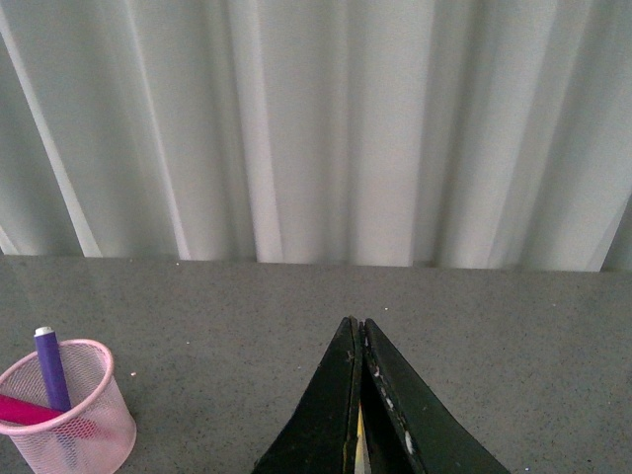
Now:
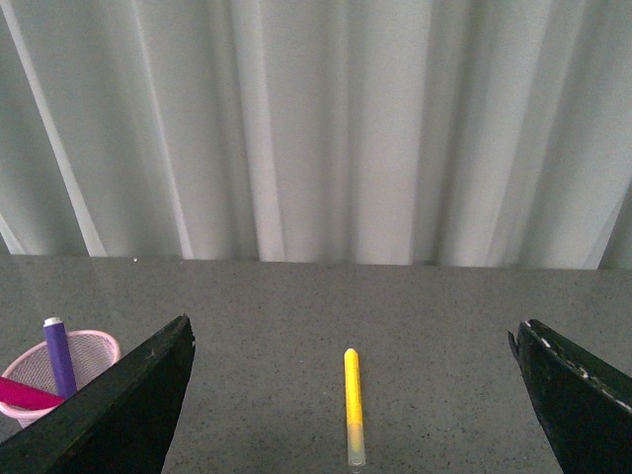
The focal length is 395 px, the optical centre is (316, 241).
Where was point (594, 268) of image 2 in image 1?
[597, 270]
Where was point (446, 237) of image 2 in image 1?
[447, 238]
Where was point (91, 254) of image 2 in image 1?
[86, 254]
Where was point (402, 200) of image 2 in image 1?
[402, 202]
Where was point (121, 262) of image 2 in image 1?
[117, 263]
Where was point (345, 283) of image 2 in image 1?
[344, 286]
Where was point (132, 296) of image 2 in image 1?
[128, 299]
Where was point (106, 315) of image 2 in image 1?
[100, 318]
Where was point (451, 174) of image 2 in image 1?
[453, 174]
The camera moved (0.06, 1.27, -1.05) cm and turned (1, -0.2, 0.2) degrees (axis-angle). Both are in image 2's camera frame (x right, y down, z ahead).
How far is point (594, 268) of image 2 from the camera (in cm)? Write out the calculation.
Same point in image 1: (597, 270)
Lens distortion: small
Corrected for the turn = (597, 270) rotated by (-1, 0.2, -0.2) degrees = (600, 276)
Shift in y = 276 - 268 = 8 px, too small to triangulate
Depth by eye ≈ 63.3 cm
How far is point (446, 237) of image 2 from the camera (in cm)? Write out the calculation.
Same point in image 1: (447, 238)
Lens distortion: small
Corrected for the turn = (447, 238) rotated by (-1, 0.2, -0.2) degrees = (449, 244)
Shift in y = 244 - 237 = 7 px, too small to triangulate
Depth by eye ≈ 66.1 cm
